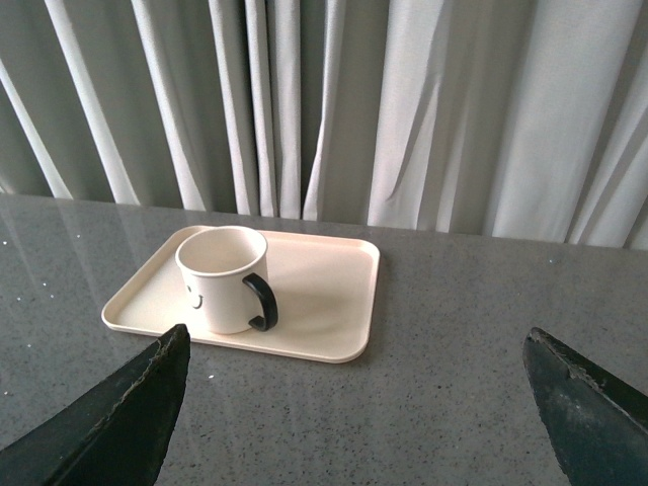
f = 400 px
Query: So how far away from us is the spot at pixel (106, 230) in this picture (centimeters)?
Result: Close to 64.1 centimeters.
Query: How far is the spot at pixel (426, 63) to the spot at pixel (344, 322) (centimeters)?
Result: About 31.3 centimeters.
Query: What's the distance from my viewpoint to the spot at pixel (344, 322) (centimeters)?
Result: Roughly 45.5 centimeters.
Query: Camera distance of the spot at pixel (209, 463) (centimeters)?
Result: Approximately 32.1 centimeters.
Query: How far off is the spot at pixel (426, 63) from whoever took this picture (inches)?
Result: 18.2 inches.
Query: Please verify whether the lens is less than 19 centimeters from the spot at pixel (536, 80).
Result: no
